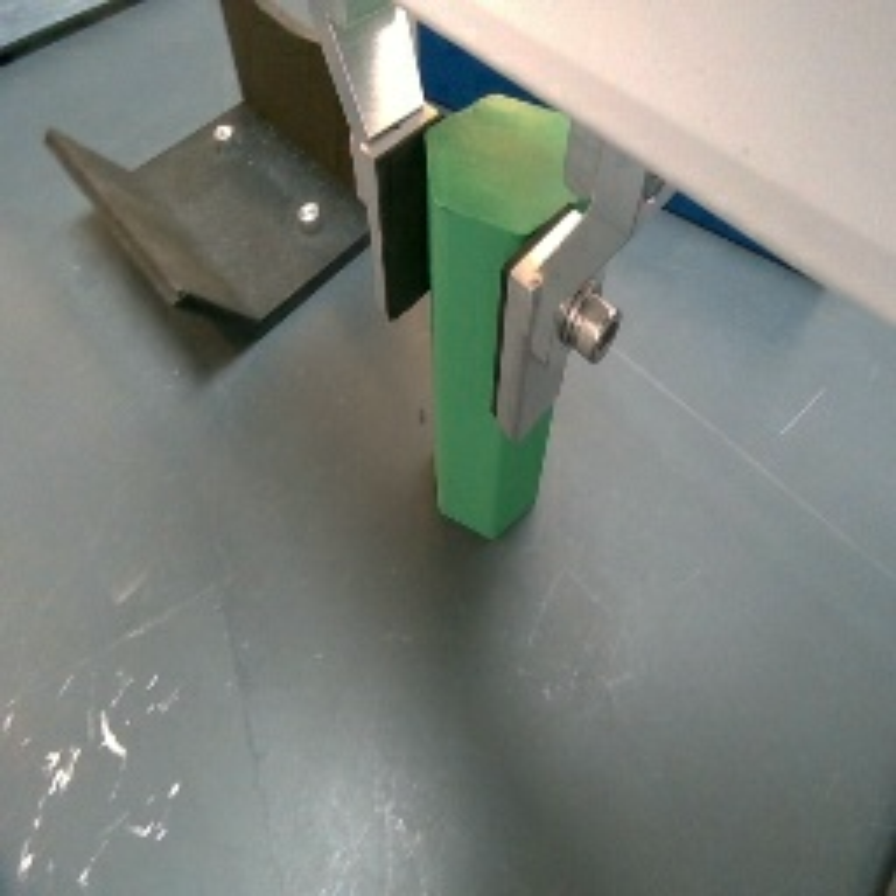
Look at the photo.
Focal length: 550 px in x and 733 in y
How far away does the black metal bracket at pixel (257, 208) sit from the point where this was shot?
26.7 centimeters
